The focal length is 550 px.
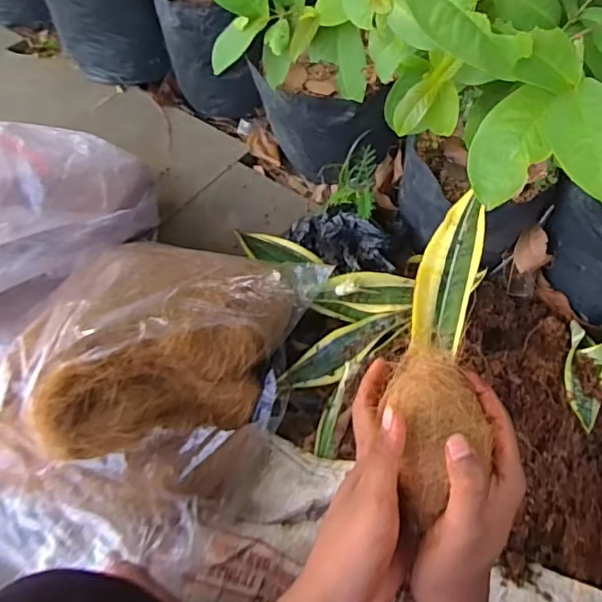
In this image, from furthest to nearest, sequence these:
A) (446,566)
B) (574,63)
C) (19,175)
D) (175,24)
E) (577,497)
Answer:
(175,24)
(19,175)
(577,497)
(446,566)
(574,63)

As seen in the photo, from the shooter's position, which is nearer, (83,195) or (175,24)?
(83,195)

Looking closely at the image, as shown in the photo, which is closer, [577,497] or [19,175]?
[577,497]

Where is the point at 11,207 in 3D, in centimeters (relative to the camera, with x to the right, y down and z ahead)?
(-32.7, -12.1, 72.4)

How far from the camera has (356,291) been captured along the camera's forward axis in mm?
737

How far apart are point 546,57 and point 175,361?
0.470m

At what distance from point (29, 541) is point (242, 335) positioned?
0.850 ft

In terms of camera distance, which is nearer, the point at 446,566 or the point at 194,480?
the point at 446,566

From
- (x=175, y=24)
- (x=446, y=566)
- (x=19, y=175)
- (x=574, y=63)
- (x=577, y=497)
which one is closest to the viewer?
(x=574, y=63)

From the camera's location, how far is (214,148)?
98.1 cm

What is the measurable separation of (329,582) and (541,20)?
386mm

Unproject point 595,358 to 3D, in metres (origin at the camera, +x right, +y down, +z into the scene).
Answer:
(0.361, 0.068, 0.631)

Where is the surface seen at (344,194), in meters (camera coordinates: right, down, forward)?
(0.072, -0.169, 0.832)

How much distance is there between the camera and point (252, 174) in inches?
37.34

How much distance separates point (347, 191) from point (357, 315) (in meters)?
0.203

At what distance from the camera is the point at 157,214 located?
35.02 inches

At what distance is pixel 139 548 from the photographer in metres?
0.603

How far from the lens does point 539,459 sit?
1.985 ft

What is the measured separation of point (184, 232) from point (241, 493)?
407 mm

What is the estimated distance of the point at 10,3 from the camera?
1.203 meters

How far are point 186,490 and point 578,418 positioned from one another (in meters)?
0.414

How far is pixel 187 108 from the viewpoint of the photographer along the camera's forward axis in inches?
41.51

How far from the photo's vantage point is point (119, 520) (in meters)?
0.603
